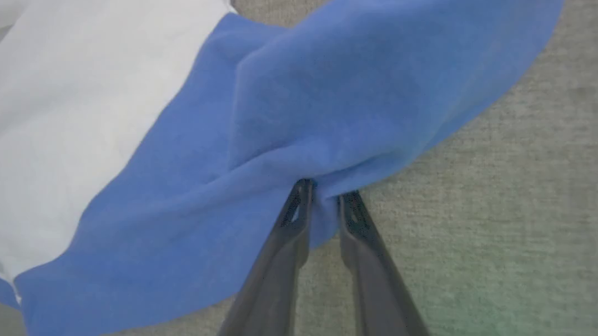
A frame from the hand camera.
What distance separates the surface at x=101, y=21 from the camera? In inches, please. 6.6
Is it the surface at x=12, y=176 or the surface at x=161, y=182 that's closer to the camera? surface at x=161, y=182
Work out how far the surface at x=431, y=288 is from the camera's viewpoint. In inches, please. 3.6
I'd like the distance from the camera to the surface at x=14, y=253. In inches, please. 6.9
How far is the surface at x=143, y=19 from where the picture was taken? In inches, please. 6.0
Estimate, in the real 3D scene, the distance from the surface at x=143, y=19 to the surface at x=101, y=21. In inches, please. 1.5
Can you tell how far the surface at x=11, y=157 is from the camera? In inches, please. 7.2
